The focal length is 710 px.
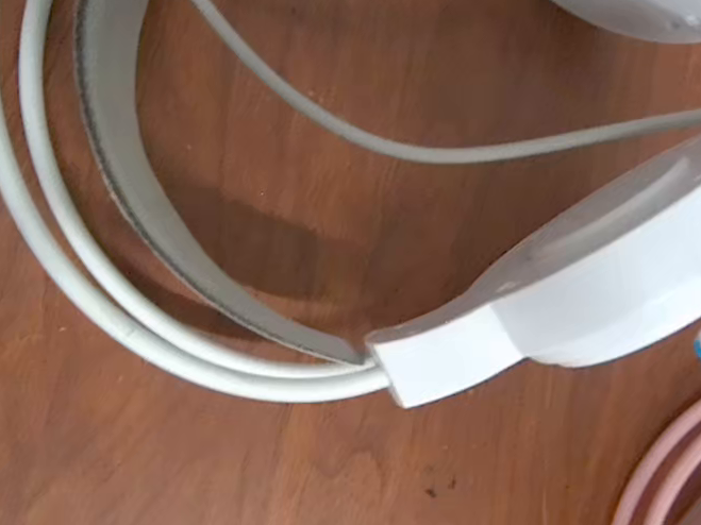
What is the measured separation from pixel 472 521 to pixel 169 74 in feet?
0.585

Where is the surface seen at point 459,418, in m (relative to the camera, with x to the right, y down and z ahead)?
(0.040, 0.054, 0.255)

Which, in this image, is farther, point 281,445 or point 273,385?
point 281,445

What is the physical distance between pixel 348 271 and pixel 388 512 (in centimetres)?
8.1

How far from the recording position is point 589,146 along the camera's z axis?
269 millimetres

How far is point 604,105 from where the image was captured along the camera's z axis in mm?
271

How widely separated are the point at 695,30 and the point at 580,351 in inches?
4.16

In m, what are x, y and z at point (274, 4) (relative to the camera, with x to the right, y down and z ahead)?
(-0.024, -0.079, 0.246)

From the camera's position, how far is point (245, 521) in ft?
0.784

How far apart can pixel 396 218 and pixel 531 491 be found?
0.107 m

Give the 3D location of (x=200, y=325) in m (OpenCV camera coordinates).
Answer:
(-0.048, 0.021, 0.238)

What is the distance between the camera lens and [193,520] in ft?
0.773

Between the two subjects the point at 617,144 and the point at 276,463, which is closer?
the point at 276,463

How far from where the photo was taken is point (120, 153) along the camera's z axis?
20.0 cm

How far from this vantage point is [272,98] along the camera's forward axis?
0.804ft

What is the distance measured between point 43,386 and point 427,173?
0.466 ft

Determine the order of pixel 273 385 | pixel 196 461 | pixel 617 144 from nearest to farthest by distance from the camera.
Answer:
pixel 273 385 → pixel 196 461 → pixel 617 144

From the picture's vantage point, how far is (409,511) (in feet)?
0.822

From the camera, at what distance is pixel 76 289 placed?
191 mm

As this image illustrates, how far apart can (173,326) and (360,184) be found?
0.077 meters

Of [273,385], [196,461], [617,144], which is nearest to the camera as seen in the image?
[273,385]

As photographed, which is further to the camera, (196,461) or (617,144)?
(617,144)

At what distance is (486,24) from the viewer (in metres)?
0.261
